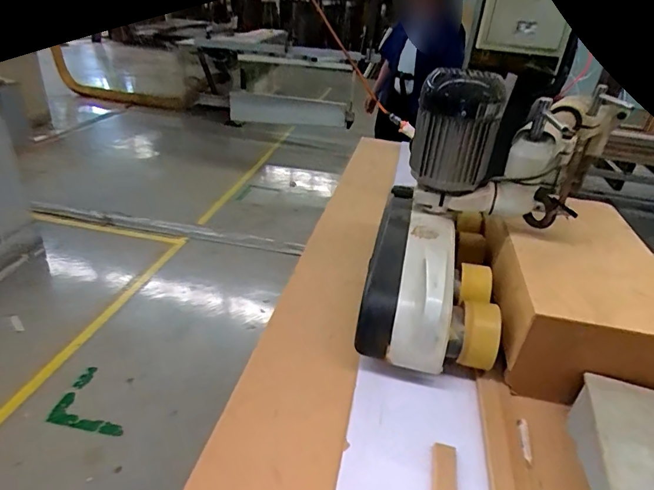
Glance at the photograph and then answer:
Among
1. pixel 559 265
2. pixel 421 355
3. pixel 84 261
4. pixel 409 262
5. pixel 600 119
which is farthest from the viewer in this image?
pixel 84 261

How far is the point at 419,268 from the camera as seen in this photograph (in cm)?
75.1

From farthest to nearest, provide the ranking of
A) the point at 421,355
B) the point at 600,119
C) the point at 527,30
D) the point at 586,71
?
the point at 586,71, the point at 527,30, the point at 600,119, the point at 421,355

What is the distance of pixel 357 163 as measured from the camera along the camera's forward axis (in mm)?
1491

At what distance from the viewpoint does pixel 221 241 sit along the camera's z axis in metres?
2.65

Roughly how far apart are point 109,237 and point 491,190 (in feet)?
7.87

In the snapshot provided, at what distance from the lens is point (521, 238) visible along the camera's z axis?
2.792ft

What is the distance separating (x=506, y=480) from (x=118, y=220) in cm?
249.9

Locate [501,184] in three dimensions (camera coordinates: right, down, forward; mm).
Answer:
(328, -113, 815)

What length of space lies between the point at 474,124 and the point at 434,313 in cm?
35.8

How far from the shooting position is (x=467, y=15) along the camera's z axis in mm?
1888

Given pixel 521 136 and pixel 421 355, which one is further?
pixel 521 136

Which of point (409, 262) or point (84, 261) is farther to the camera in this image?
point (84, 261)

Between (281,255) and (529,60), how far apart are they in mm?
1723

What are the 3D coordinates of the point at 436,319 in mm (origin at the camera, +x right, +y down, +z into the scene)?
(172, 117, 681)

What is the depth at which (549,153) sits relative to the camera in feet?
2.57

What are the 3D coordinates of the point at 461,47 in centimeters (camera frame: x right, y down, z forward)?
(64.2, -94.3, 206.9)

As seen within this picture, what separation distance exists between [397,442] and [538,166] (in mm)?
542

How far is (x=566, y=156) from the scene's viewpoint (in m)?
0.80

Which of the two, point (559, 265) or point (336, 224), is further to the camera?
point (336, 224)

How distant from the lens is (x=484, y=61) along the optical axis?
1.90 meters

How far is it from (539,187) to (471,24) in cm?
141.0

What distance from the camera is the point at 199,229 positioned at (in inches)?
101.78
